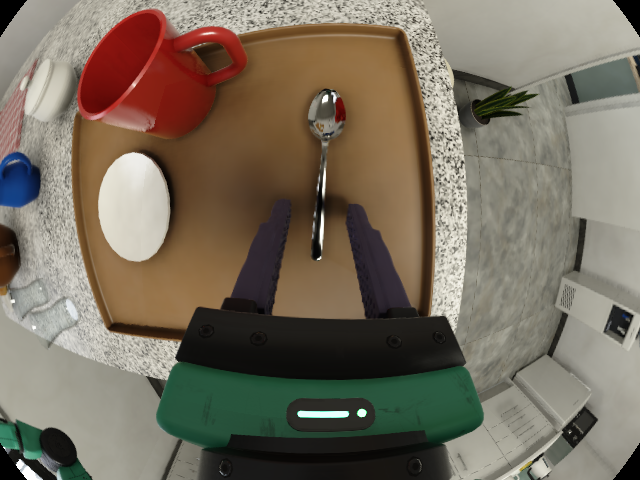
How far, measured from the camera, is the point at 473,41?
0.542 metres

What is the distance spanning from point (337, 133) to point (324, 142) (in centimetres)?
1.4

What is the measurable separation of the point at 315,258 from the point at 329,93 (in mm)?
134

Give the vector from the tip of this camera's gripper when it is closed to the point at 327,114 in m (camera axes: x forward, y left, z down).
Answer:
(-0.004, -0.007, -0.079)

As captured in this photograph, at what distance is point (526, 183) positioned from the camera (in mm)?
1045

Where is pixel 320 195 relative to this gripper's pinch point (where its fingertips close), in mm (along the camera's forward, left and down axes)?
(3, -1, -12)

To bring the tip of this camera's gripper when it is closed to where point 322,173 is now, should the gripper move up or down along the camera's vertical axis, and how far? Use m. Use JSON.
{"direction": "up", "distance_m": 0.028}

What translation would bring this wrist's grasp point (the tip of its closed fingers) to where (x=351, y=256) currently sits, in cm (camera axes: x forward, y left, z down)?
(2.2, -2.7, 3.5)

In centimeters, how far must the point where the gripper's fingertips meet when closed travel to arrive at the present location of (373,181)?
5.2

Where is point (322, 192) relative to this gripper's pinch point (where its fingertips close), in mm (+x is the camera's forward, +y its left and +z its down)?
(2, -3, -15)

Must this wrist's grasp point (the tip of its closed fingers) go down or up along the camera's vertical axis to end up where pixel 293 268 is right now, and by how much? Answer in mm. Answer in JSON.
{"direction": "down", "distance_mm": 45}

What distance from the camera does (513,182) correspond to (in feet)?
3.417

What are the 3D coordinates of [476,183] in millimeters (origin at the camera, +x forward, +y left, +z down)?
(1038, -871, -314)

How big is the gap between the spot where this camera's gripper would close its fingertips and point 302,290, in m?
0.071

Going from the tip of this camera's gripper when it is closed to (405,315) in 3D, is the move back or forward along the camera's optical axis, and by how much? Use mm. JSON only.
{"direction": "back", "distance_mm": 91}

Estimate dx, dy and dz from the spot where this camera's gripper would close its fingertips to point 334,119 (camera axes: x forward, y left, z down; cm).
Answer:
(-0.4, -1.2, -7.4)

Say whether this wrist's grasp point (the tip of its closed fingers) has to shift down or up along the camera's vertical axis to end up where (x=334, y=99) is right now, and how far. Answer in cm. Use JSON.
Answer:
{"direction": "up", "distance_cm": 9.0}

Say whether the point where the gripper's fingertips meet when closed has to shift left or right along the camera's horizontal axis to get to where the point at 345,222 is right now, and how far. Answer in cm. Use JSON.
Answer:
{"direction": "right", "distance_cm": 2.1}

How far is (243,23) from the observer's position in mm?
143
